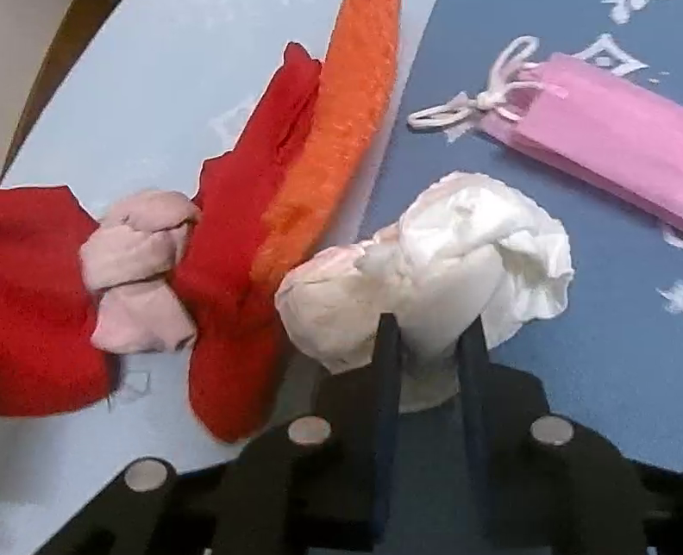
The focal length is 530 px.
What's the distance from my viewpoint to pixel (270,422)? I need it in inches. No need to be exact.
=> 7 in
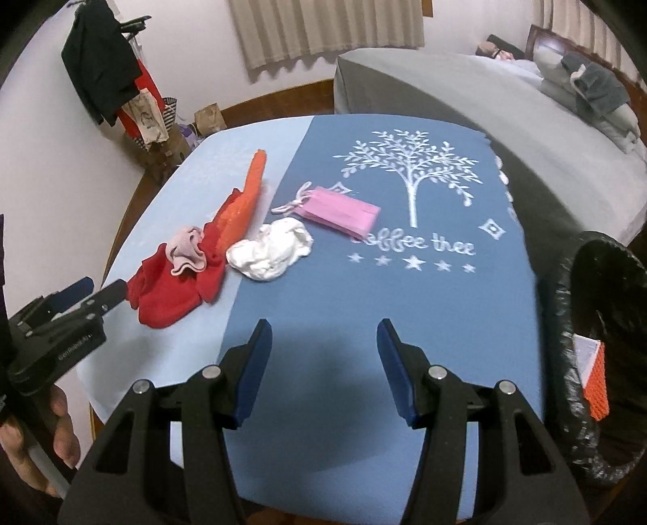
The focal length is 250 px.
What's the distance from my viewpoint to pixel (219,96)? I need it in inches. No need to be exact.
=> 62 in
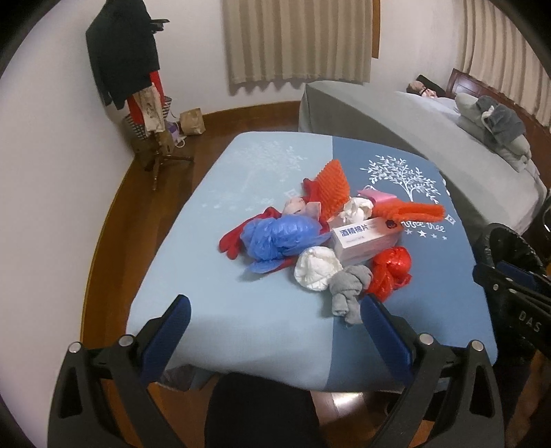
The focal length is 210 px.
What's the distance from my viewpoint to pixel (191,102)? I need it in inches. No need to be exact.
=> 66 in
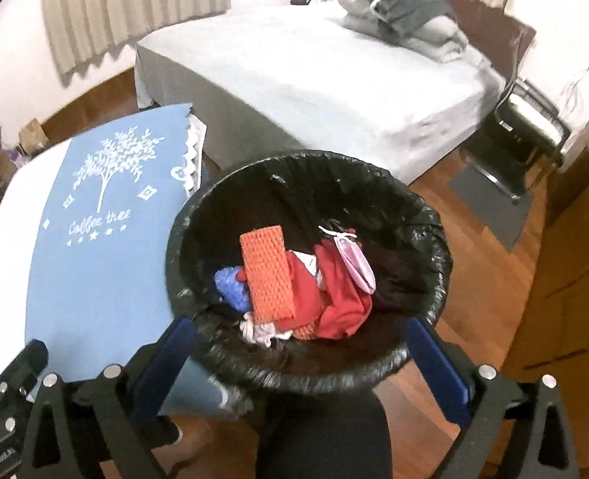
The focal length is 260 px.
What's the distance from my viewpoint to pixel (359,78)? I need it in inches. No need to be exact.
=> 27 in
